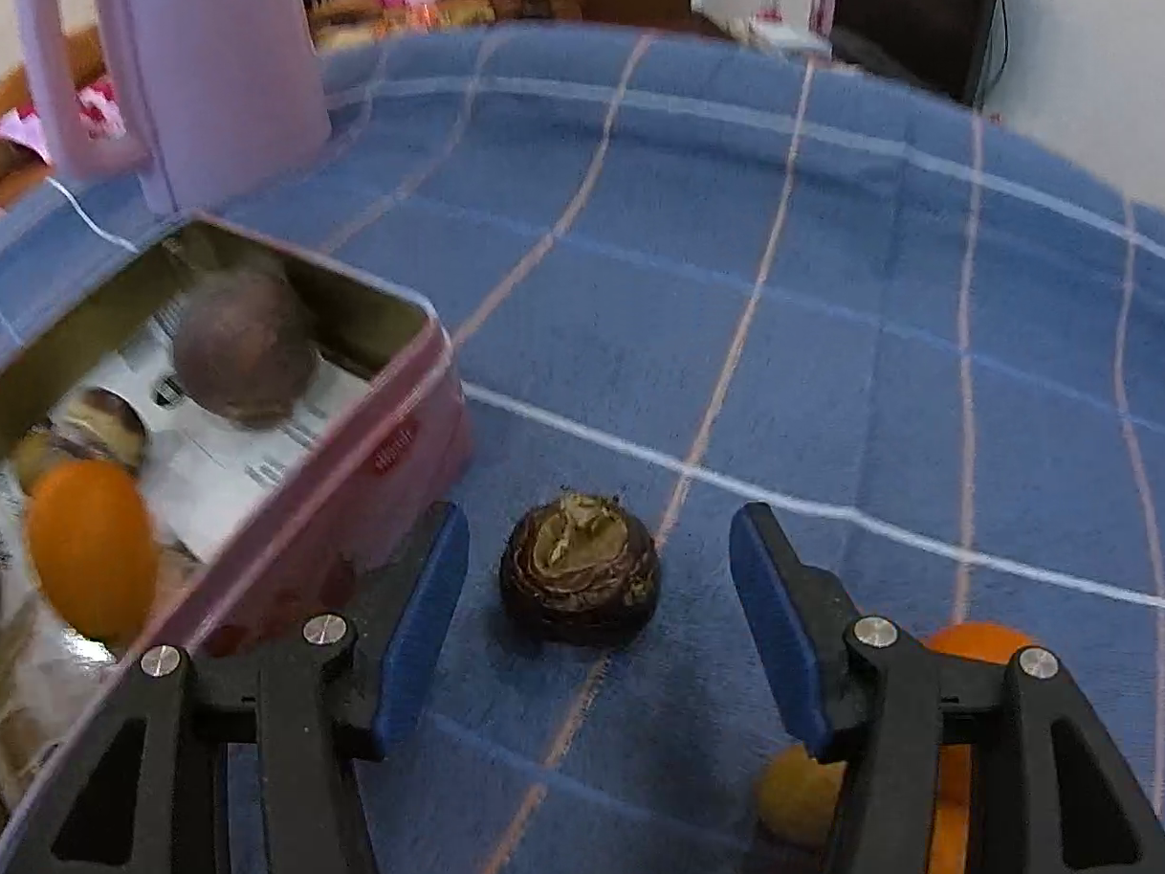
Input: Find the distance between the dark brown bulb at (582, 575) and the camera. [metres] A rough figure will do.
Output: Looks like 0.12 metres.
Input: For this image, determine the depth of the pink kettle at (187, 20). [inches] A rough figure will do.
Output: Close to 8 inches.
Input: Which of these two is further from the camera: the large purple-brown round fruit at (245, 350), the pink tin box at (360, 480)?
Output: The more distant is the large purple-brown round fruit.
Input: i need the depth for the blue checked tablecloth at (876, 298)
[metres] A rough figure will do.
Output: The camera is 0.22 metres from the blue checked tablecloth at (876, 298).
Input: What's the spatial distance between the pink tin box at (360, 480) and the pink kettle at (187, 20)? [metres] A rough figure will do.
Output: Close to 0.28 metres.
